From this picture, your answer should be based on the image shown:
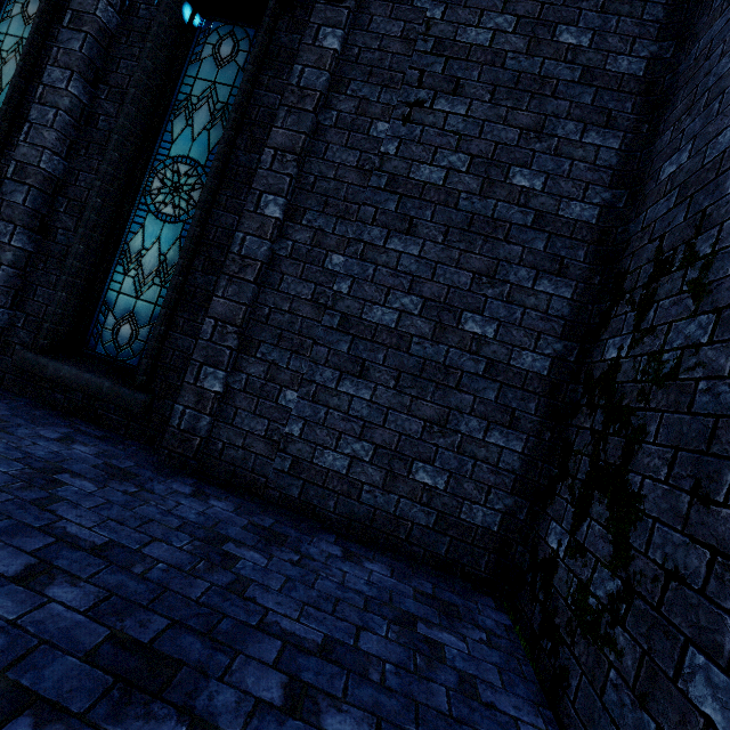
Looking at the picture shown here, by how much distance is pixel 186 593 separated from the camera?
2.12 meters

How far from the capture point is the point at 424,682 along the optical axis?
2055mm

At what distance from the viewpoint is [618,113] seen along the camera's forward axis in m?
3.59

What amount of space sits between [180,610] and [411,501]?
84.4 inches

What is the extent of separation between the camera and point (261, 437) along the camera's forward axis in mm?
3787

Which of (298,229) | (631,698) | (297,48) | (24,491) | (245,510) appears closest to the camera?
(631,698)

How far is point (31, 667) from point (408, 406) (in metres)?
2.91

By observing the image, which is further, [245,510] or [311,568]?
[245,510]

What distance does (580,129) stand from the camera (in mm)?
3629

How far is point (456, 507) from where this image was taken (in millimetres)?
3508

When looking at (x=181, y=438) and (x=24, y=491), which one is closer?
(x=24, y=491)

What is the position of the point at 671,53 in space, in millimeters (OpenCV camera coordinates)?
(2965, -3020, 3533)

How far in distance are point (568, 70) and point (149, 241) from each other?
16.6ft

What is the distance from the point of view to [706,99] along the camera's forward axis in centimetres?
274

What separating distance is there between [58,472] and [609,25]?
6.58 metres

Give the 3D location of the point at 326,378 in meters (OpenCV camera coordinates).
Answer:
(-0.39, 0.13, 3.75)

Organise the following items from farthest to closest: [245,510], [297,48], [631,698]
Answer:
[297,48] → [245,510] → [631,698]

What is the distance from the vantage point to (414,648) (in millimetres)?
2303

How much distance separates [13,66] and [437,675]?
27.8ft

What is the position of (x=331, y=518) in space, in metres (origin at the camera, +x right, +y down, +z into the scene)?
(-0.34, 1.53, 3.64)

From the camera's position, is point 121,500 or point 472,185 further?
point 472,185

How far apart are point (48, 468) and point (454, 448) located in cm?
350

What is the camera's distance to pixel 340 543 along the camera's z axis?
11.0ft
